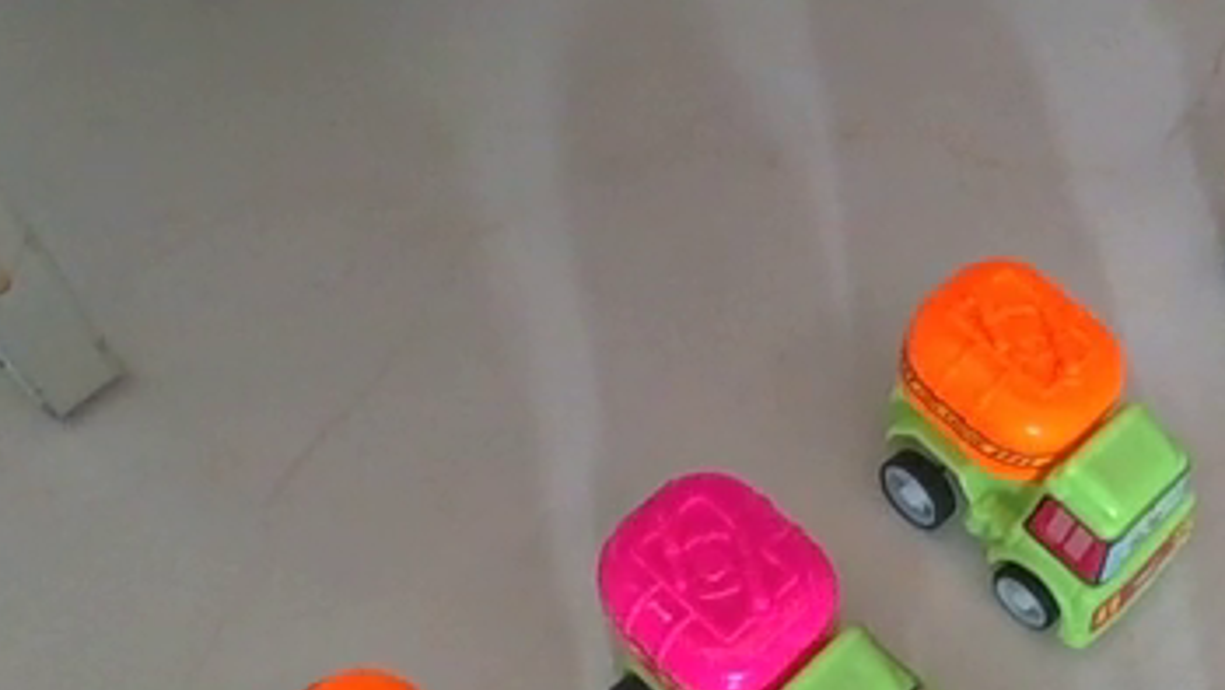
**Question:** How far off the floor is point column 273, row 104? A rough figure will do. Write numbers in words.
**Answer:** zero millimetres

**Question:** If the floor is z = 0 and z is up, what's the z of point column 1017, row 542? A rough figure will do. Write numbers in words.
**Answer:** fifteen millimetres

